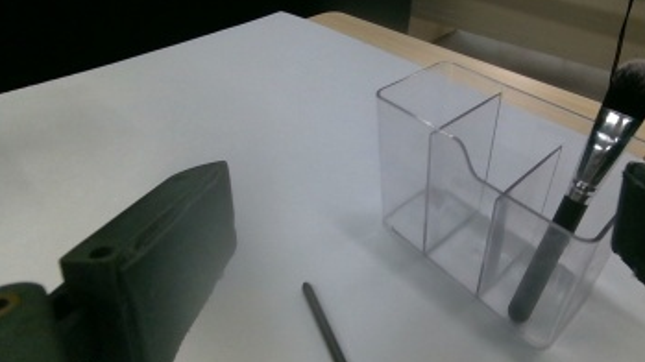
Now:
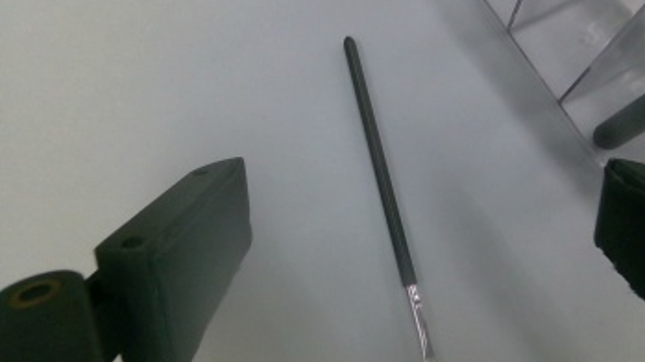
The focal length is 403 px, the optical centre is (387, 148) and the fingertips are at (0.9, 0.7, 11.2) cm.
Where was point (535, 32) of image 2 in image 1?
[443, 251]
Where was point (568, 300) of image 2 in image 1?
out of view
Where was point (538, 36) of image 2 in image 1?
[446, 253]
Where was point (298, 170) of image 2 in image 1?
out of view
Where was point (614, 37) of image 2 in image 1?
[487, 239]
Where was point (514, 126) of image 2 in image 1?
[450, 321]
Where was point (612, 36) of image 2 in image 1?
[486, 238]
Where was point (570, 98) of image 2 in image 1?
[482, 291]
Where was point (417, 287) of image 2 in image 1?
out of view
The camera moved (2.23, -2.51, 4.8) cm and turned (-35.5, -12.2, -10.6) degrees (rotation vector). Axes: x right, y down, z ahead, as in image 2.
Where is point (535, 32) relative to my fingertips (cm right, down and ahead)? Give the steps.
Same point in image 1: (443, 251)
Lens distortion: small, but there's too little parallax to triangulate reliably
Depth ≈ 16.5 cm
Right of the camera = (x - centre x) · depth / focal length = (535 - 387) · 16.5 / 403 = 6.1 cm
Down from the camera = (y - centre y) · depth / focal length = (32 - 148) · 16.5 / 403 = -4.7 cm
Offset = (right, down, depth) - fingertips = (6.1, -4.7, 16.5) - (0.9, 0.7, 11.2) = (5.2, -5.4, 5.3) cm
Is that point where the fingertips would close? no
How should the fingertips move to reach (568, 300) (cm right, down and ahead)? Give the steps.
Same point in image 1: out of view, so can't triangulate
Depth ≈ 15.4 cm
Right of the camera = (x - centre x) · depth / focal length = (568 - 387) · 15.4 / 403 = 6.9 cm
Down from the camera = (y - centre y) · depth / focal length = (300 - 148) · 15.4 / 403 = 5.8 cm
Offset = (right, down, depth) - fingertips = (6.9, 5.8, 15.4) - (0.9, 0.7, 11.2) = (6.0, 5.1, 4.2) cm
Is that point where the fingertips would close? no
